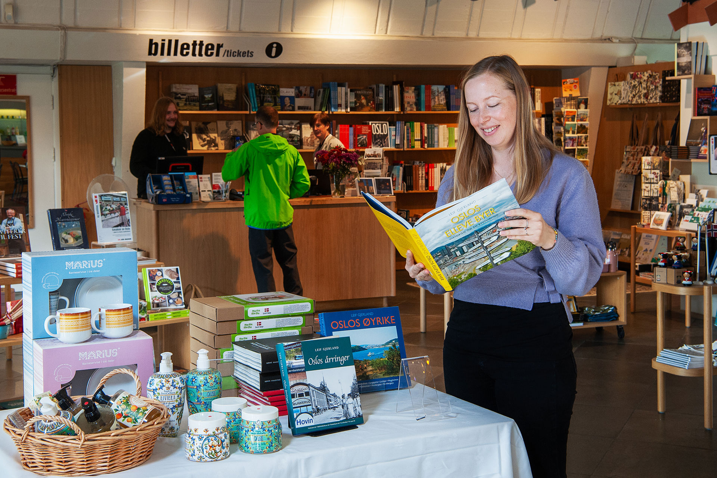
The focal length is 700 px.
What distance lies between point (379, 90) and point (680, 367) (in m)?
5.73

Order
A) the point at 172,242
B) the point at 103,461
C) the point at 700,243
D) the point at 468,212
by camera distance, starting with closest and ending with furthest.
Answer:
1. the point at 103,461
2. the point at 468,212
3. the point at 700,243
4. the point at 172,242

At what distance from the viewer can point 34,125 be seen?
7.38m

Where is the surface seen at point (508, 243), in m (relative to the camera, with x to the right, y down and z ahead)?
(0.36, 0.01, 1.70)

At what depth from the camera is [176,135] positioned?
6680mm

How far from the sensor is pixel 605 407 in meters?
4.23

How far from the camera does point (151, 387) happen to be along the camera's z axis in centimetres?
163

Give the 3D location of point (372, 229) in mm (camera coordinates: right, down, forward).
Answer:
(135, -88, 6773)

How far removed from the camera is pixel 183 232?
599 centimetres

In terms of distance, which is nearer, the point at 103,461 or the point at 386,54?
the point at 103,461

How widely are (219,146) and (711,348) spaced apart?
5.85m

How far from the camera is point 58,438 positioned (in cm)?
138

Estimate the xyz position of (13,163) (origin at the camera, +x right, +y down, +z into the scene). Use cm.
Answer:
(-363, -80, 741)

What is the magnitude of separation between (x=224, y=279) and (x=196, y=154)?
2.42m

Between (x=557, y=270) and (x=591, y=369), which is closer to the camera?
(x=557, y=270)

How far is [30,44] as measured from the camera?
6.82m

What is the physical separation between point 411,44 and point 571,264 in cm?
709

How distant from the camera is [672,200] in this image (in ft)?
21.8

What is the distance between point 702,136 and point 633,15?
3500 millimetres

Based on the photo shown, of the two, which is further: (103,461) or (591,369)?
(591,369)

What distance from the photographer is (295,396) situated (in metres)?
1.63

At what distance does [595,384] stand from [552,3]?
5.73m

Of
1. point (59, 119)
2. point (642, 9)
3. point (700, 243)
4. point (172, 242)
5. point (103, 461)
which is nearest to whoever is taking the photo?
point (103, 461)
